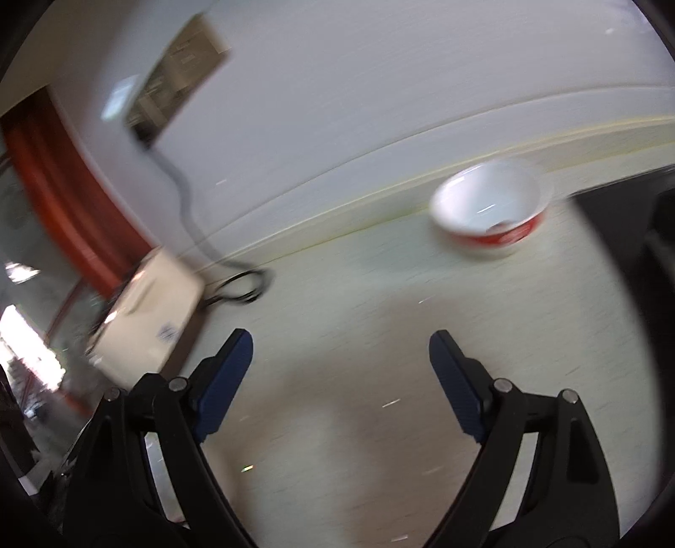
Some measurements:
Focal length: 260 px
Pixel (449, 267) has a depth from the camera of 25 cm.
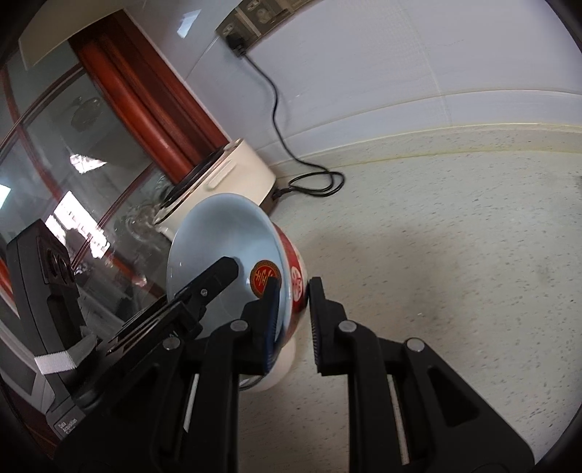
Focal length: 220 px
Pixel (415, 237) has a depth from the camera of 24 cm.
